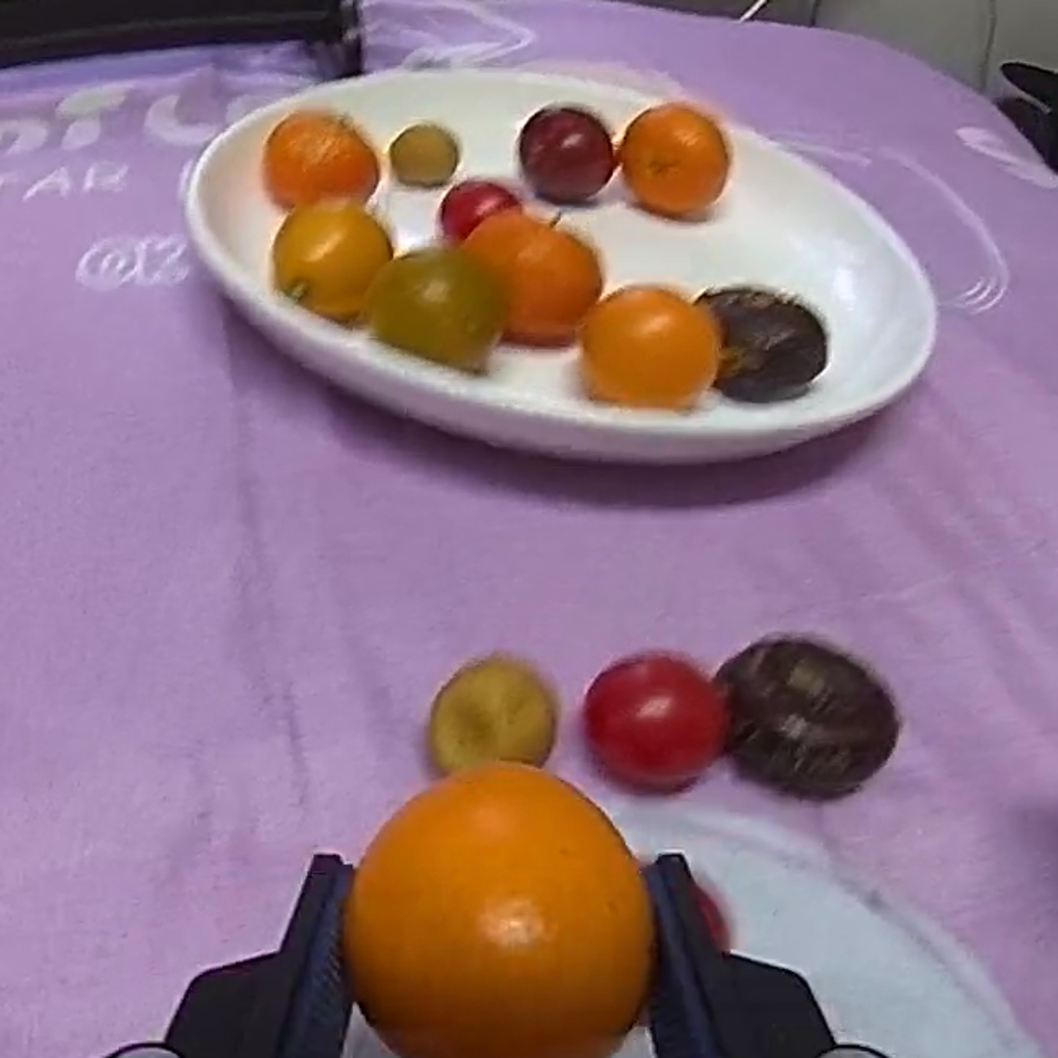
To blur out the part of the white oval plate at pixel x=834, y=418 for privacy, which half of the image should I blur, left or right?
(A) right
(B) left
(A) right
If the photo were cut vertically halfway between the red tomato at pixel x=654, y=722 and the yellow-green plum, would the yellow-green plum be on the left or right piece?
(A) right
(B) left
(B) left
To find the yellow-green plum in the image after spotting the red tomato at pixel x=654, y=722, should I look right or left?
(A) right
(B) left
(B) left
